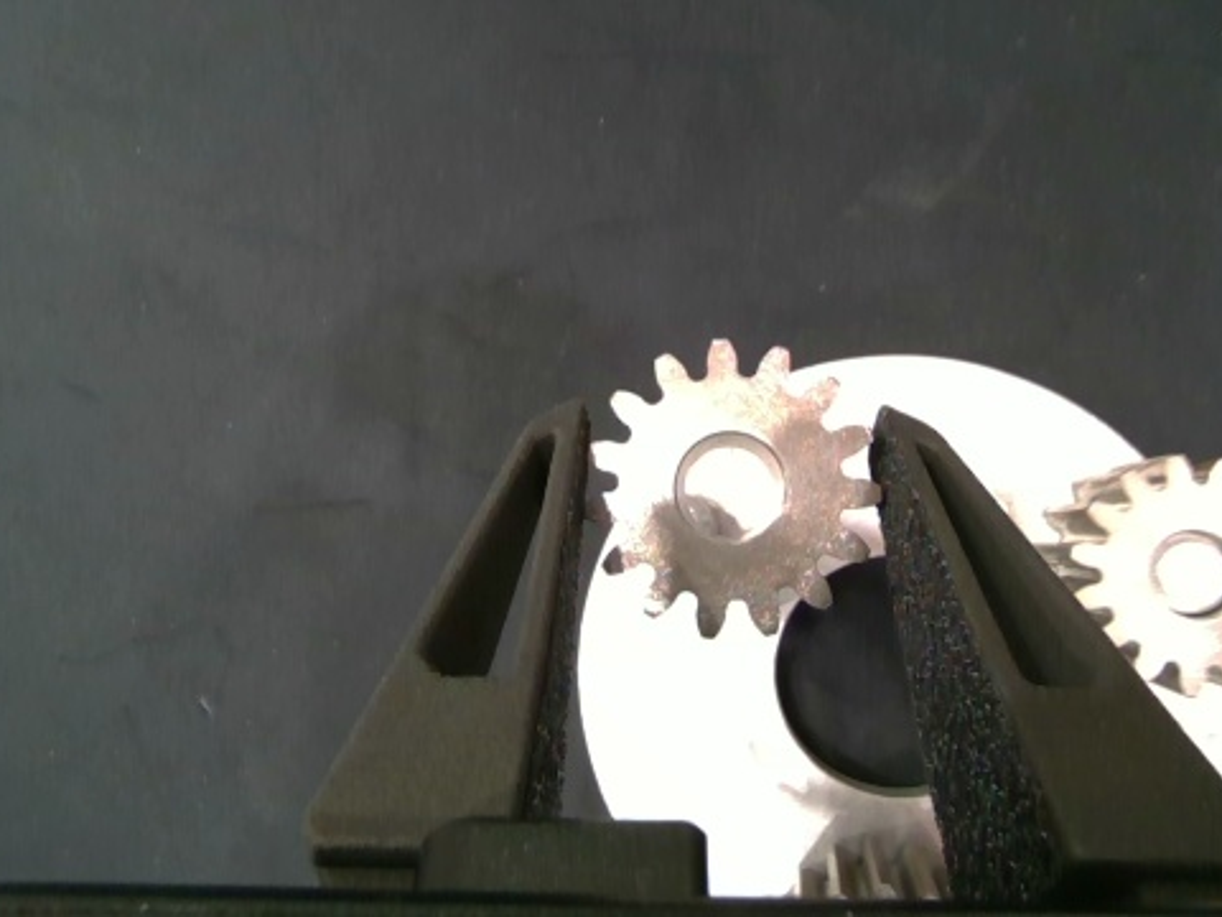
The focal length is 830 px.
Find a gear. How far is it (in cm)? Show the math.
Location: (729, 441)
Endpoints: (611, 522), (840, 462)
Span in pixels = √((840 - 611)² + (522 - 462)²) = 237 px
Real span ≈ 3.3 cm
Distance = focal length · real span / span in pixels = 830 · 3.3 / 237 = 11.6 cm
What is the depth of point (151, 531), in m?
0.207
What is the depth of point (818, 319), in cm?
18.8
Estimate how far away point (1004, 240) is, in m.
0.184
